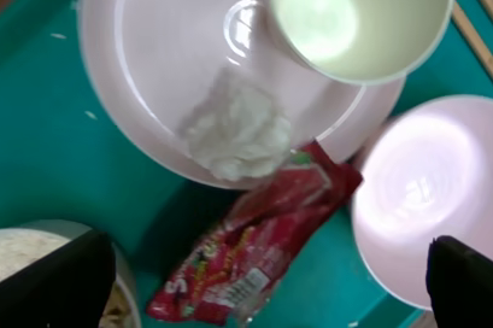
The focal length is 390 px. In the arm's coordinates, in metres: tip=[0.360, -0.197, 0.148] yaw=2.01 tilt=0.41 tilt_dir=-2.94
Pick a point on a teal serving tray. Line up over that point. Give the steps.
Teal serving tray: pixel (10, 153)
Where the gripper would land: (249, 157)
Error right in the picture ≈ -0.141 m
Error up in the picture ≈ -0.001 m
Picture right, in the arm's axes = (cos(yaw), sin(yaw)) = (cos(2.01), sin(2.01)) = (-0.425, 0.905)
Picture up, in the arm's axes = (-sin(yaw), cos(yaw)) = (-0.905, -0.425)
Move = error right · picture right + error up · picture up = -0.141 · (-0.425, 0.905) + (-0.001) · (-0.905, -0.425) = (0.061, -0.127) m
Goal = tip + move = (0.360, -0.197) + (0.061, -0.127) = (0.421, -0.324) m
Length of the move = √(0.061² + (-0.127)²) = 0.141 m
Lined up already (within 0.02 m)? 0.141 ≥ 0.02, so no
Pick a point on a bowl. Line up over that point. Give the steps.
Bowl: pixel (457, 165)
Where the gripper would land: (249, 157)
Error right in the picture ≈ 0.140 m
Error up in the picture ≈ -0.010 m
Picture right, in the arm's axes = (cos(yaw), sin(yaw)) = (cos(2.01), sin(2.01)) = (-0.425, 0.905)
Picture up, in the arm's axes = (-sin(yaw), cos(yaw)) = (-0.905, -0.425)
Move = error right · picture right + error up · picture up = 0.140 · (-0.425, 0.905) + (-0.010) · (-0.905, -0.425) = (-0.050, 0.131) m
Goal = tip + move = (0.360, -0.197) + (-0.050, 0.131) = (0.310, -0.066) m
Length of the move = √((-0.050)² + 0.131²) = 0.140 m
Lined up already (within 0.02 m)? 0.140 ≥ 0.02, so no
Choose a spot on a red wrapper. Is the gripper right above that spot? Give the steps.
Red wrapper: pixel (221, 283)
Where the gripper would land: (249, 157)
Error right in the picture ≈ -0.016 m
Error up in the picture ≈ -0.073 m
Picture right, in the arm's axes = (cos(yaw), sin(yaw)) = (cos(2.01), sin(2.01)) = (-0.425, 0.905)
Picture up, in the arm's axes = (-sin(yaw), cos(yaw)) = (-0.905, -0.425)
Move = error right · picture right + error up · picture up = -0.016 · (-0.425, 0.905) + (-0.073) · (-0.905, -0.425) = (0.073, 0.017) m
Goal = tip + move = (0.360, -0.197) + (0.073, 0.017) = (0.433, -0.180) m
Length of the move = √(0.073² + 0.017²) = 0.075 m
Lined up (within 0.02 m)? 0.075 ≥ 0.02, so no
